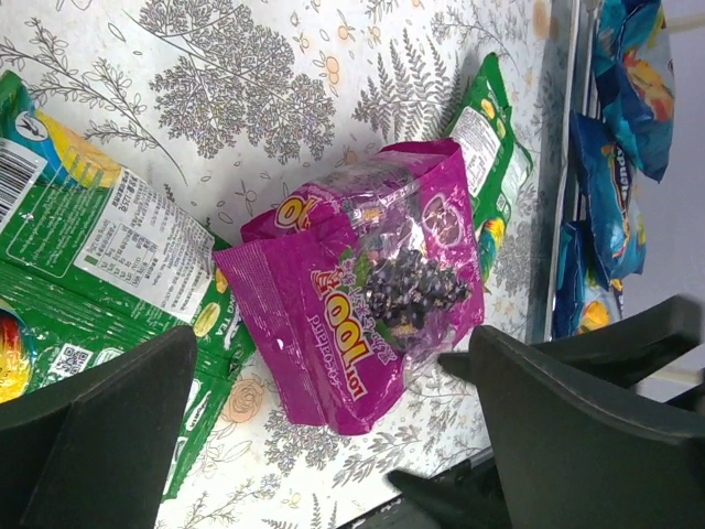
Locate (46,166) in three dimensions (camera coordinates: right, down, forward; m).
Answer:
(-0.112, -0.036, 0.170)

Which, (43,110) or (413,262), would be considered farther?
(413,262)

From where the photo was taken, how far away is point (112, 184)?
0.19 m

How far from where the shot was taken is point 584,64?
0.54 metres

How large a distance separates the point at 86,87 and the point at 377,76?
0.644 feet

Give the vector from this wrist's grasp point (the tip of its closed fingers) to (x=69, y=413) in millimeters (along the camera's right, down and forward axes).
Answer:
(-42, 5, -71)

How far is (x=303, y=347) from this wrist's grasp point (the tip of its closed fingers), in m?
0.11

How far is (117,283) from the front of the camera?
19.0 cm

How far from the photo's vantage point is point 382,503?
1.273 feet

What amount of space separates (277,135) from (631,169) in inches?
18.24

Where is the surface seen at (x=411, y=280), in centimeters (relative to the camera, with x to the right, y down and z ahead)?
(3.6, 1.0, 29.3)

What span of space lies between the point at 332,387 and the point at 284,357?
3.1 cm

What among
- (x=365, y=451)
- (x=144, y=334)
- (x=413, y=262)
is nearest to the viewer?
(x=144, y=334)

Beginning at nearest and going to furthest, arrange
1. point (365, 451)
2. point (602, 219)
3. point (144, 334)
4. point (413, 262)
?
point (144, 334), point (413, 262), point (365, 451), point (602, 219)

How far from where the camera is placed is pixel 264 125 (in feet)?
0.88

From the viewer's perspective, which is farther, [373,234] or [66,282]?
[373,234]

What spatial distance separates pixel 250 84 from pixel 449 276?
0.17 metres

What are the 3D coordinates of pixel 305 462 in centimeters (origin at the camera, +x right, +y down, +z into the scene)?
(-3.2, 13.4, 31.8)

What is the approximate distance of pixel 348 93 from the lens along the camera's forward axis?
0.32m

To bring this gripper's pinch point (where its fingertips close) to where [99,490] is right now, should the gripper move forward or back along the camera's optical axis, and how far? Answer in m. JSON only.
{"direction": "back", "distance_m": 0.062}

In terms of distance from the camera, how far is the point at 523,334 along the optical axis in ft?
1.84

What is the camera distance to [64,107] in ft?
0.64

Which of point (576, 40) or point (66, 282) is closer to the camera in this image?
point (66, 282)

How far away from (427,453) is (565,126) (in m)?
0.38

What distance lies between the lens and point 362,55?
12.64 inches

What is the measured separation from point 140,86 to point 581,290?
479mm

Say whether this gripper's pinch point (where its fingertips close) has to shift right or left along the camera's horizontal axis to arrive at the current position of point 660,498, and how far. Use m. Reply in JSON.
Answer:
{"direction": "right", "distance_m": 0.047}
